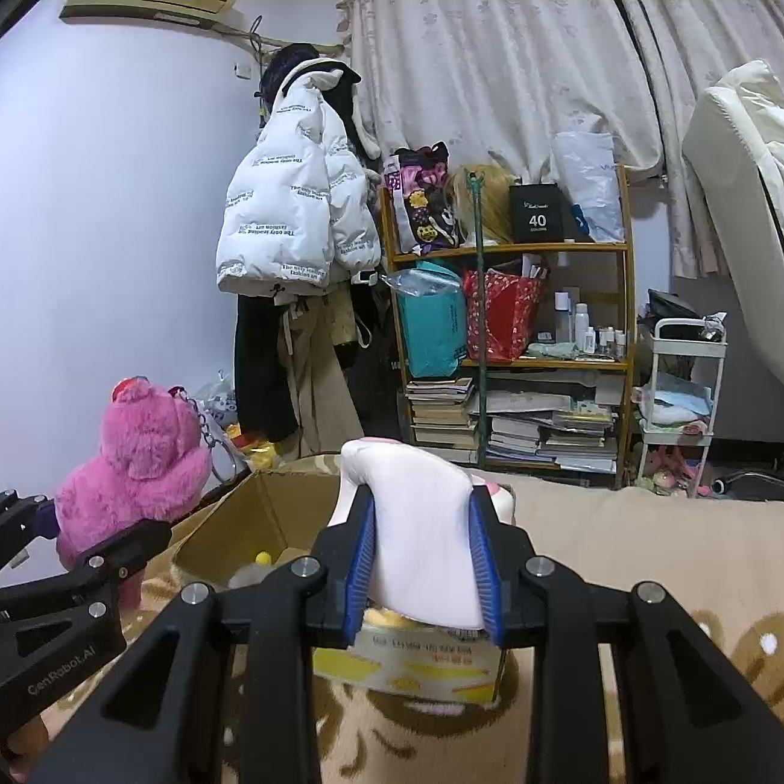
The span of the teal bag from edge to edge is 177 millimetres.
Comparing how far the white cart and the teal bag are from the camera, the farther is the teal bag.
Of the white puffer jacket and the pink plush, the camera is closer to the pink plush.
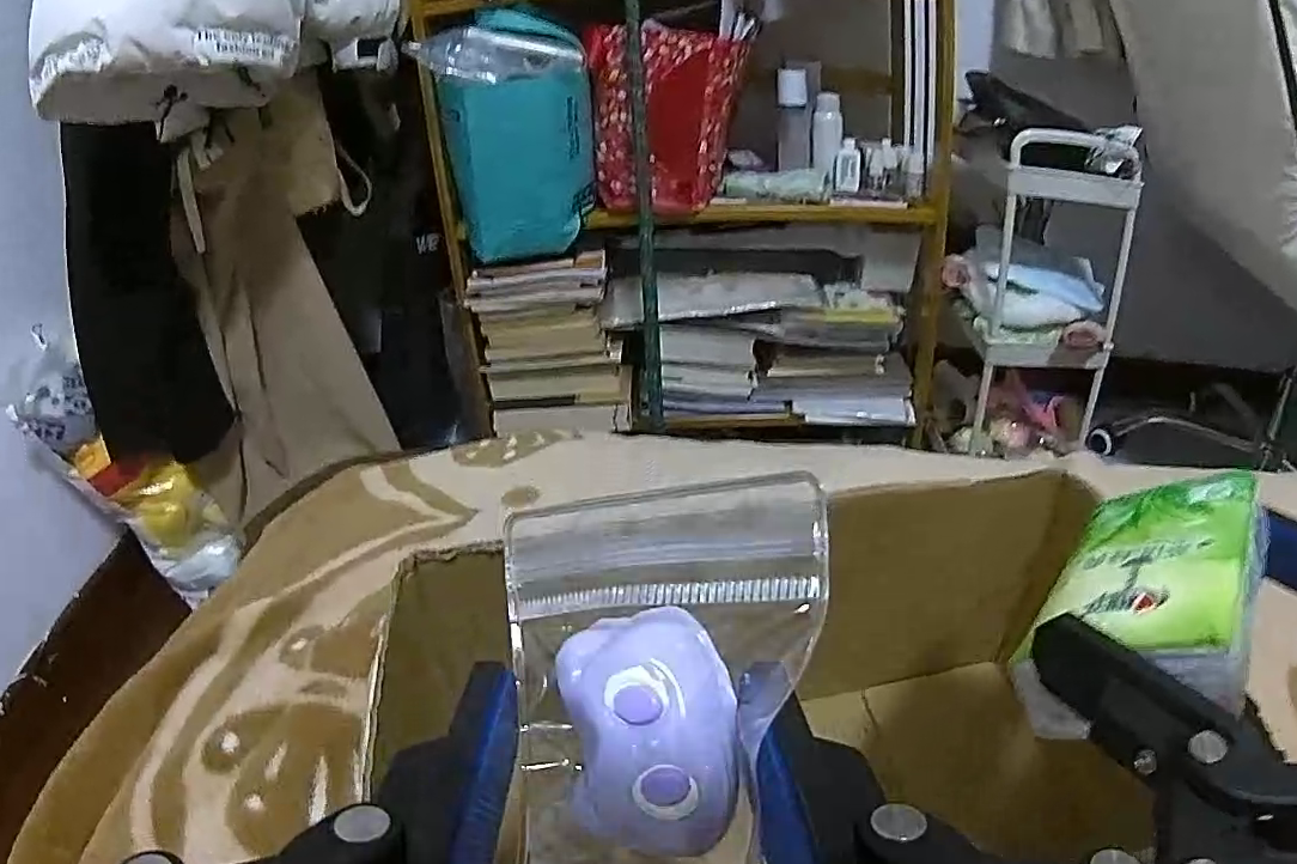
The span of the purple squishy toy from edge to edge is 23 millimetres.
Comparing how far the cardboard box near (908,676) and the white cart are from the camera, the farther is the white cart.
